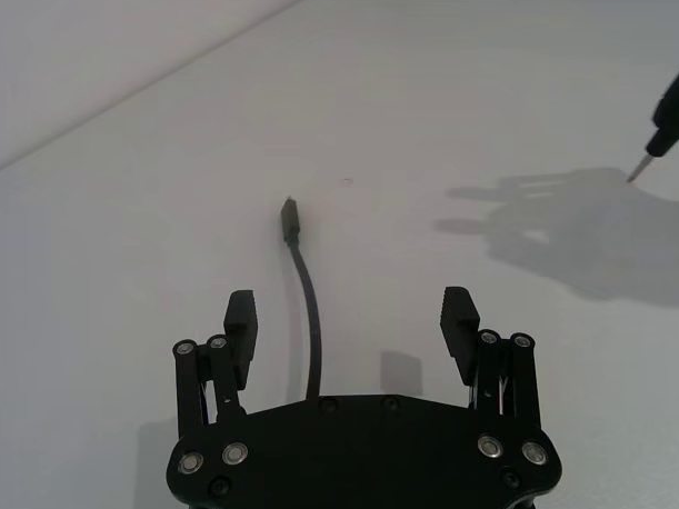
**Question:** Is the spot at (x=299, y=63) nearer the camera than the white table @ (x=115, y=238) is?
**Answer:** no

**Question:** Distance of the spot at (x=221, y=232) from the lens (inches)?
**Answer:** approximately 10.8 in

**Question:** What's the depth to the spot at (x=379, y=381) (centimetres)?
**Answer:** approximately 19.2 cm

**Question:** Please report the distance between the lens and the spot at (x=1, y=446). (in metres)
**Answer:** approximately 0.191 m

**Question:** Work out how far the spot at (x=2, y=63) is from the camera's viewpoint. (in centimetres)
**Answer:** approximately 34.3 cm

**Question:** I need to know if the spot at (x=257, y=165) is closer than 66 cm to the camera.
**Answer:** yes

